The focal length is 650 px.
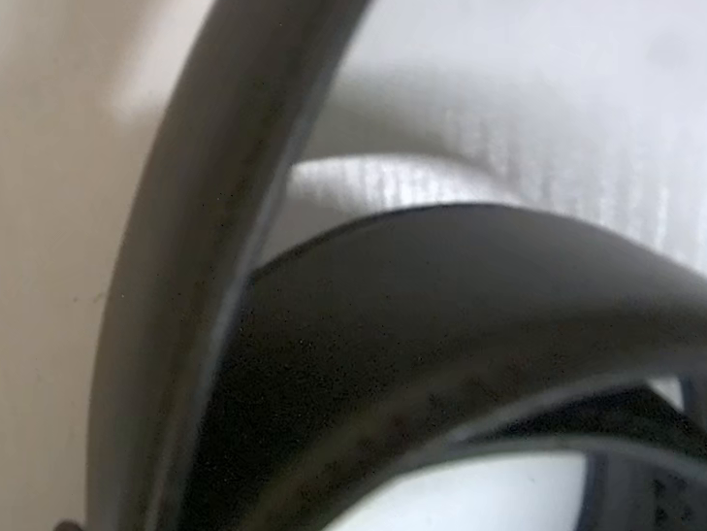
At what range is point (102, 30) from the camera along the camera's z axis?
3.14 inches

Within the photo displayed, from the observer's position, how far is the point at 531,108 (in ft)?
0.35

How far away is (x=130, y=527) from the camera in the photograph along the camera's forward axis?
63 mm

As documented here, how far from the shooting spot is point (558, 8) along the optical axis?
103 mm

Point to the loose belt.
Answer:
(193, 215)

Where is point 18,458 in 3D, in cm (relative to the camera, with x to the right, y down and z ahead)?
(-5.4, 3.0, 9.8)

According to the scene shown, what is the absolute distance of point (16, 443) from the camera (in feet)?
0.32

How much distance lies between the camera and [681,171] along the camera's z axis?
120 mm

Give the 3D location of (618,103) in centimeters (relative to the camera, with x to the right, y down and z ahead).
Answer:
(3.7, -2.3, 11.2)

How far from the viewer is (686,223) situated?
0.408 feet

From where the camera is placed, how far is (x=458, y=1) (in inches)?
3.82
